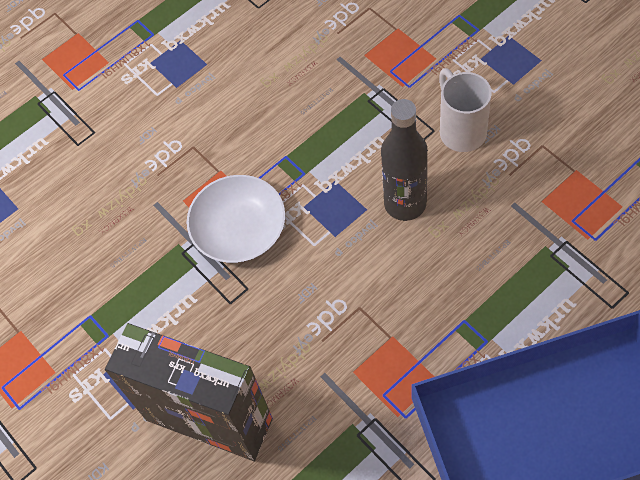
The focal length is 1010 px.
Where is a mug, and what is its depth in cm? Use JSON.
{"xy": [464, 97], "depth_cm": 144.3}
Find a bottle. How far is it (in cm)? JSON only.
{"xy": [404, 164], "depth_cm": 128.1}
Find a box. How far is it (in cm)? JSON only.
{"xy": [191, 391], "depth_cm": 111.3}
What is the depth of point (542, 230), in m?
1.386
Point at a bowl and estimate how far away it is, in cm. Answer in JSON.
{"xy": [235, 218], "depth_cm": 143.0}
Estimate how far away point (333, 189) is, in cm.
144.2
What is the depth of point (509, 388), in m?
1.287
